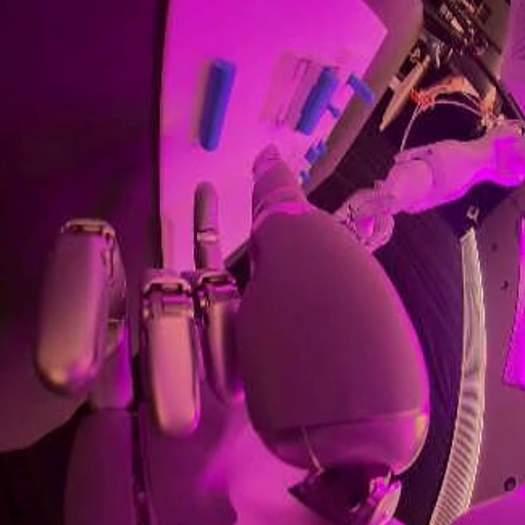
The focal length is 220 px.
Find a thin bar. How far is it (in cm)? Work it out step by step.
Position in the image: (217, 104)
Edges: (205, 148), (225, 61)
Span in pixels = √((225 − 205)² + (148 − 61)²) = 89 px
True span ≈ 4.9 cm
Depth = focal length × true span / span in pixels = 220 × 4.9 / 89 = 12.1 cm
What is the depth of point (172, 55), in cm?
9.1
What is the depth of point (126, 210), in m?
0.145
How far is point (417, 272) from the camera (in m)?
1.397
